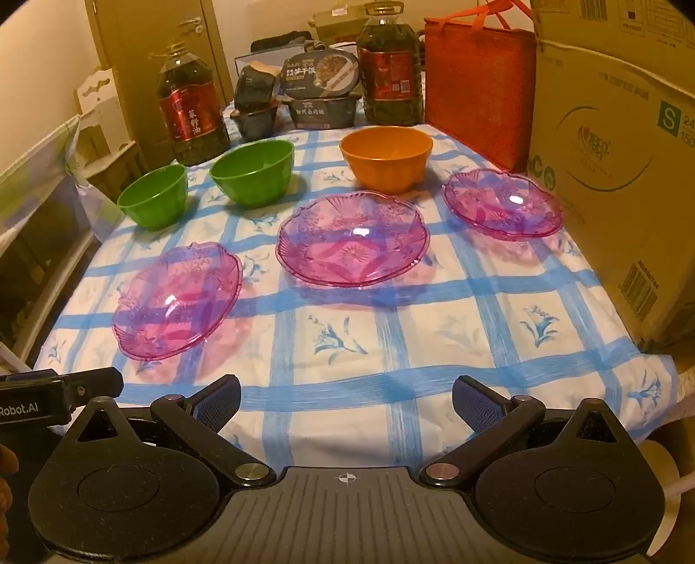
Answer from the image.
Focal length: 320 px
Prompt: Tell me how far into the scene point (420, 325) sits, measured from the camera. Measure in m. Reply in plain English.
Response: Along the camera's viewing axis, point (420, 325) is 0.334 metres out.

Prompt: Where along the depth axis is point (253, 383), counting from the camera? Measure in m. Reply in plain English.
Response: The distance from the camera to point (253, 383) is 0.309 metres.

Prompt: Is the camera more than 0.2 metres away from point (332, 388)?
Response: yes

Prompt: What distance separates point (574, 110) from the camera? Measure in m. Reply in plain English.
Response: Seen from the camera, point (574, 110) lies at a depth of 0.311 metres.

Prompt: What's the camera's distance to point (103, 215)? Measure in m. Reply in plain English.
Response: The camera sees point (103, 215) at a depth of 0.877 metres.

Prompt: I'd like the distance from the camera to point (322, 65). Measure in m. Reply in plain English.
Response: Point (322, 65) is at a depth of 0.651 metres.

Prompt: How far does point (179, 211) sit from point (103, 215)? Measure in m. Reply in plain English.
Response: Point (103, 215) and point (179, 211) are 0.651 metres apart.

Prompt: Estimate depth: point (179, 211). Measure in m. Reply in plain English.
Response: Along the camera's viewing axis, point (179, 211) is 0.538 metres out.

